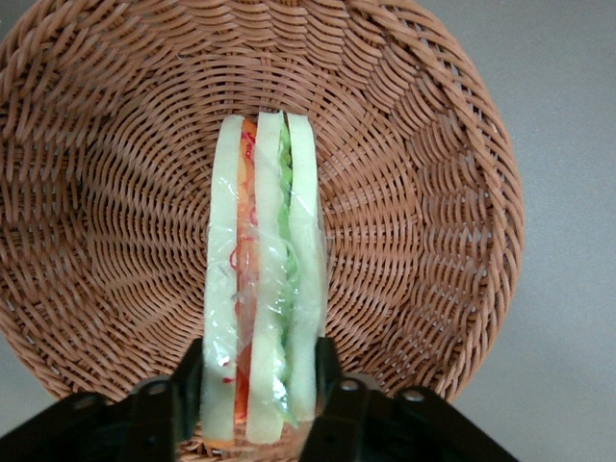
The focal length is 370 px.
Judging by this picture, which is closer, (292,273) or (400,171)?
(292,273)

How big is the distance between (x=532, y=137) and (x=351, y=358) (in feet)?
0.60

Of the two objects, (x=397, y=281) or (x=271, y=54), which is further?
(x=397, y=281)

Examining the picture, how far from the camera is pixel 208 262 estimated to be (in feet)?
0.49

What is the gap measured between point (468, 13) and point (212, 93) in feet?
0.50

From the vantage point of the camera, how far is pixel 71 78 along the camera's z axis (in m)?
0.19

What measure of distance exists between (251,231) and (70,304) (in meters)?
0.17

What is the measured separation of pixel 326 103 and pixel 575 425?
293 millimetres

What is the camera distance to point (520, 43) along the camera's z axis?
0.700 ft

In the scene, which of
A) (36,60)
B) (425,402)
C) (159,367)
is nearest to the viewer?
(425,402)

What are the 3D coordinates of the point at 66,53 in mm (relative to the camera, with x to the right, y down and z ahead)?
(-121, -90, 184)

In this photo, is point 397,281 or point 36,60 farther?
point 397,281

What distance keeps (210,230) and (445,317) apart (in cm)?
14.1

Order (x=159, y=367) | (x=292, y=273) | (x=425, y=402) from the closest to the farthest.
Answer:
(x=425, y=402) → (x=292, y=273) → (x=159, y=367)

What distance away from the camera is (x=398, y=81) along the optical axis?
0.18 meters

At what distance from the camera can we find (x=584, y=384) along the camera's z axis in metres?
0.27

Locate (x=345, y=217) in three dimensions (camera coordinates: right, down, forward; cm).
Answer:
(2.1, -1.1, 22.6)

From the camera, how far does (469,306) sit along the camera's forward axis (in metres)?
0.20

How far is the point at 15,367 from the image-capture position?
0.945 feet

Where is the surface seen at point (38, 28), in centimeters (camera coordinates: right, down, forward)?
(-12.5, -9.5, 17.0)

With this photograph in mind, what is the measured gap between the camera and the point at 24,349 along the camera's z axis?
0.714ft

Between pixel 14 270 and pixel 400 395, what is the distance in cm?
22.6

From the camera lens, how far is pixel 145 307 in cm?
25.3
